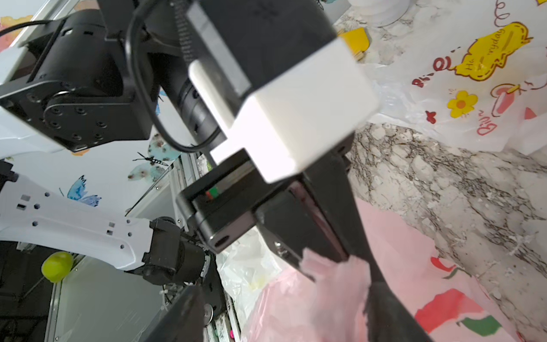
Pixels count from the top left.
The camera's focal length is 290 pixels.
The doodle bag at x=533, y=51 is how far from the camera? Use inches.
approximately 12.3 inches

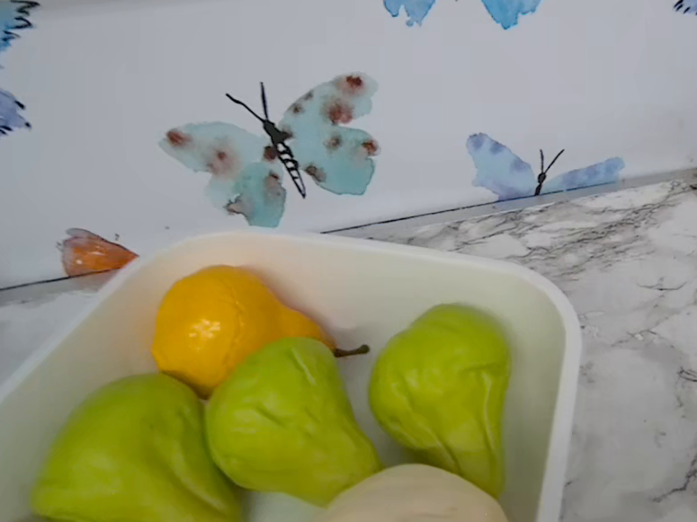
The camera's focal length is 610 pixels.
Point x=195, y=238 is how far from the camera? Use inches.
approximately 14.6 inches

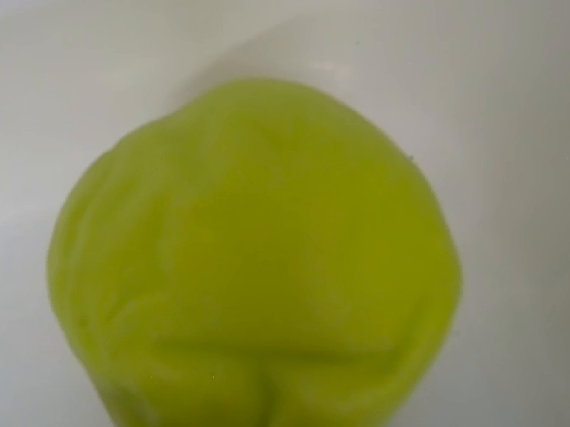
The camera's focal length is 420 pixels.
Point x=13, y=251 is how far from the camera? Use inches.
approximately 4.8 inches

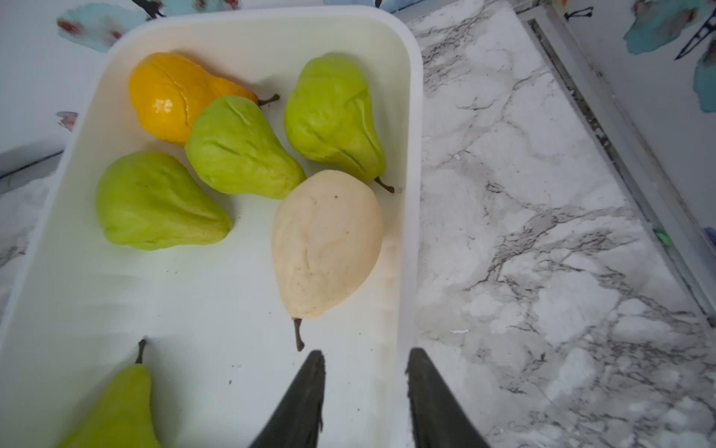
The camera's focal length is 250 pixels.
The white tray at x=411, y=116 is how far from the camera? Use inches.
approximately 5.8 inches

